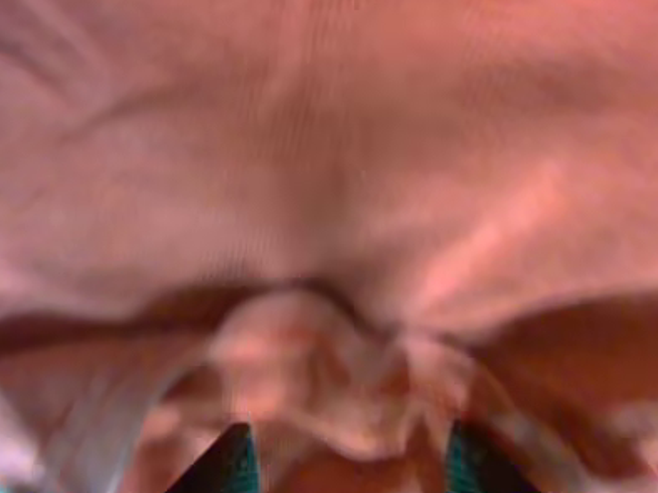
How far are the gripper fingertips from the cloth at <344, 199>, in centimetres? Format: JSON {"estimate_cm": 4.4}
